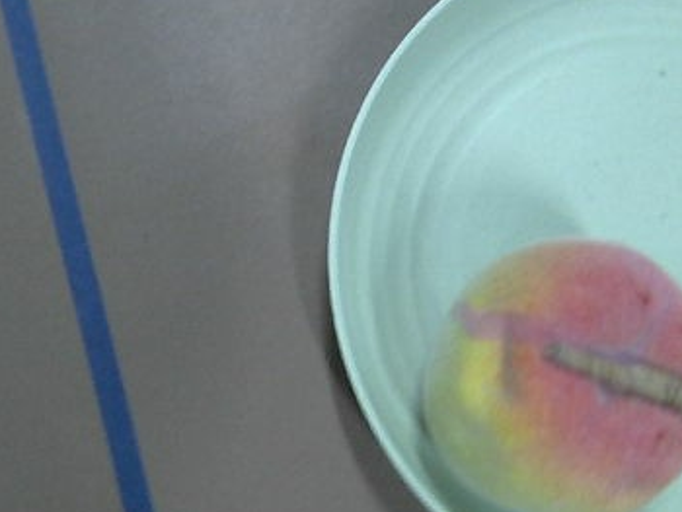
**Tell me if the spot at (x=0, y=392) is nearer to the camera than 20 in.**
Yes

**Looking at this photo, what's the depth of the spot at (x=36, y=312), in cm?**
Around 30.4 cm

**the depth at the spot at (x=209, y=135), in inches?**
Around 12.5 in

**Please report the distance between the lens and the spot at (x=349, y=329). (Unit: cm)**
Around 30.0 cm

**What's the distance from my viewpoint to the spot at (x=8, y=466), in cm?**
Around 29.6 cm

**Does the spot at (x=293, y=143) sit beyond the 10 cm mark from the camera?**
Yes

